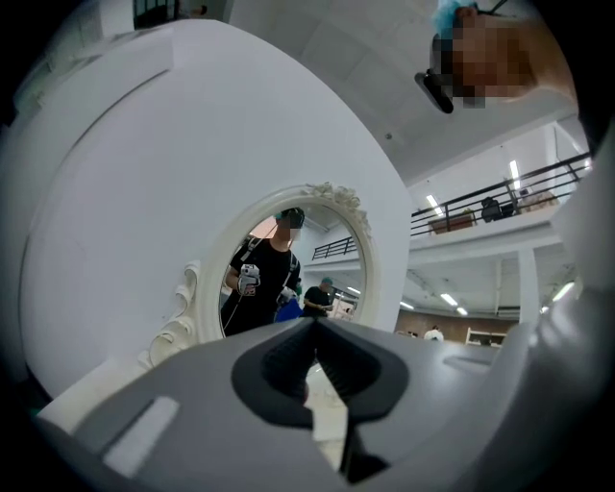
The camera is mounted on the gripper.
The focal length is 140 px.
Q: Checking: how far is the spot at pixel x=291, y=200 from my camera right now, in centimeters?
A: 40.8 cm
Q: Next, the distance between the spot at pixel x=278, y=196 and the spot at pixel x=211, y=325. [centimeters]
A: 36.8 cm
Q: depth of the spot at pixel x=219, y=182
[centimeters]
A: 34.9 cm
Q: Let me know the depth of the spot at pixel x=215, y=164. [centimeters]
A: 34.9 cm
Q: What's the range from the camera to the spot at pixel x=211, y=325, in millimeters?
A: 274 mm
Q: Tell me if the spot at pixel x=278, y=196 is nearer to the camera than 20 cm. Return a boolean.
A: false
